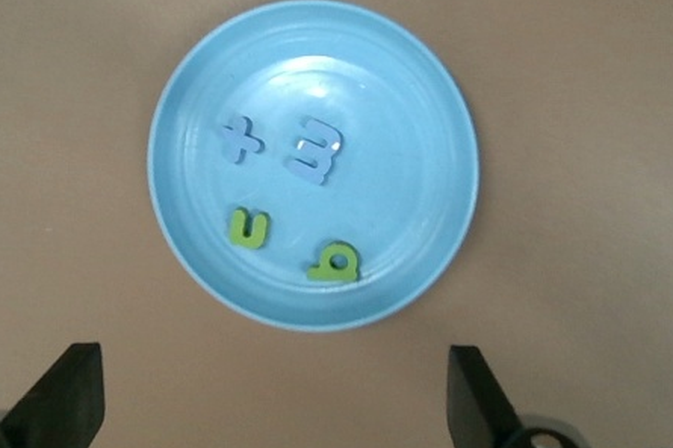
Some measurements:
In the approach direction, what's the distance between the fingertips and the blue plate located at (428, 105)?
Options: 12 centimeters | 19 centimeters
19 centimeters
Tell me the sideways offset of the blue plate located at (428, 105) relative to the end effector.
Options: left: 8 centimeters | right: 8 centimeters
right: 8 centimeters
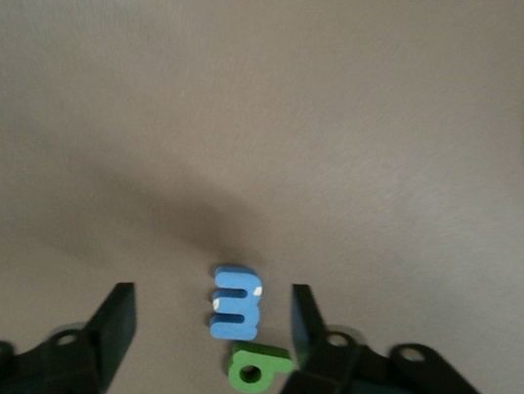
In the approach direction, what's the distance between the fingertips and the green letter located at (258, 365)?
Options: 6 centimeters | 3 centimeters
3 centimeters
Tell me the sideways offset of the blue letter located at (235, 302) relative to the end effector. A rough figure will do.
right: 1 centimeter
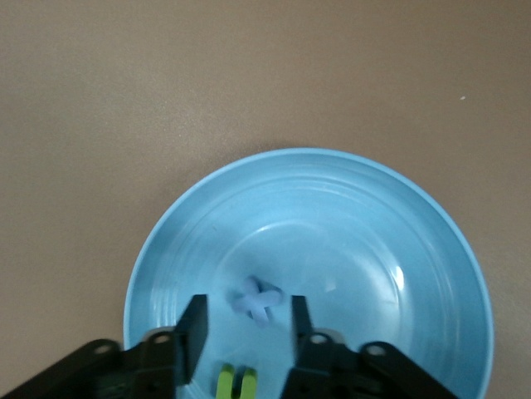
In the approach direction, what's the distance between the fingertips and the yellow-green letter located at (224, 386)? A rough figure will do.
2 centimeters
